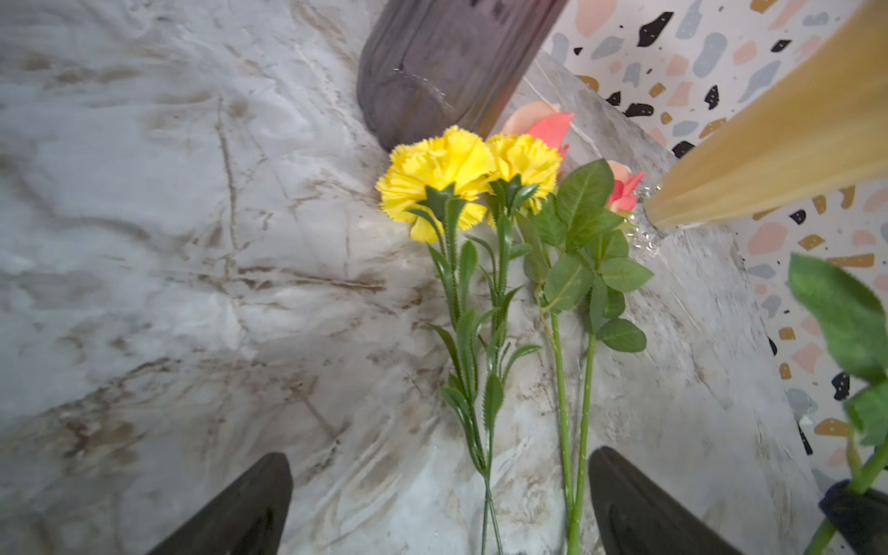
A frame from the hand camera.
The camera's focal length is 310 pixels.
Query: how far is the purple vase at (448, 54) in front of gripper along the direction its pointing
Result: 0.152 m
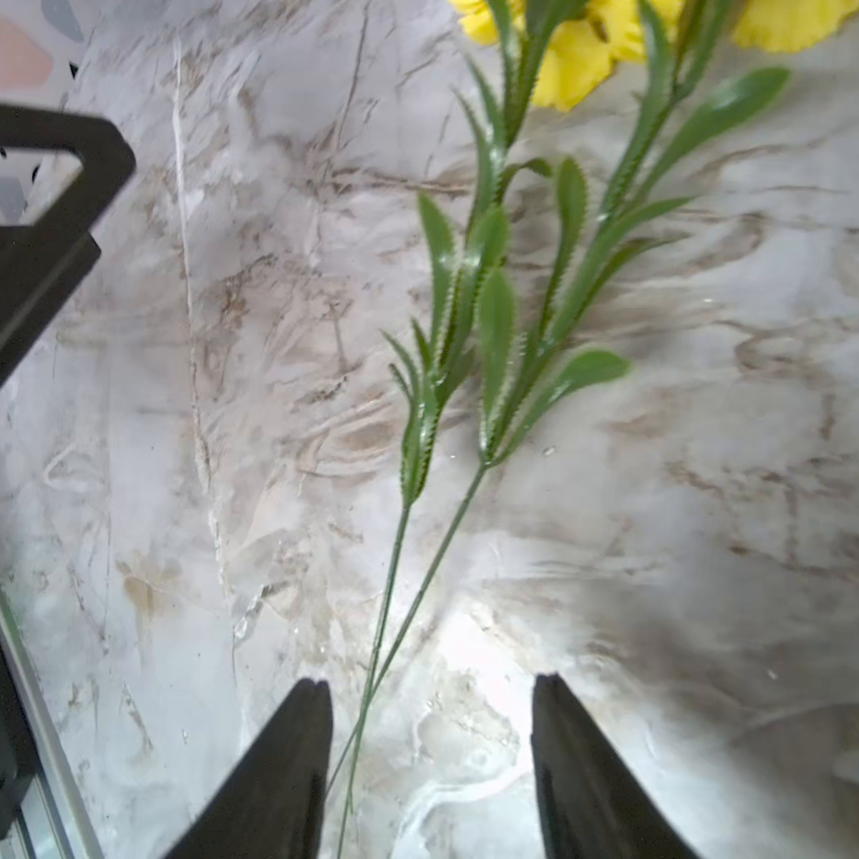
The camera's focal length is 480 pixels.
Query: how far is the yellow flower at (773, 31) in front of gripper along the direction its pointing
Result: 0.107 m
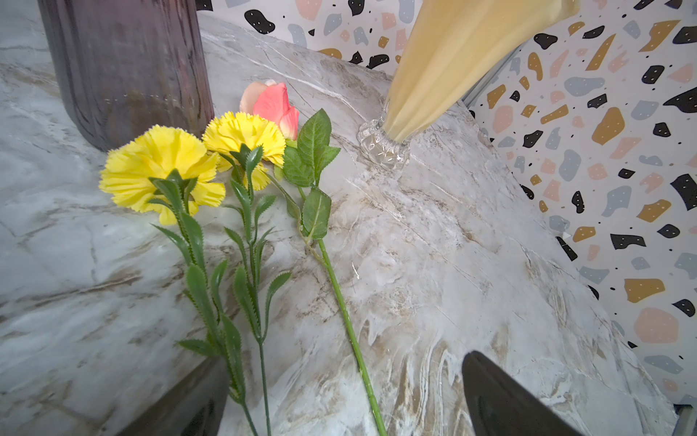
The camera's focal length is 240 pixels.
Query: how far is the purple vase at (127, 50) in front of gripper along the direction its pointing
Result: 0.125 m
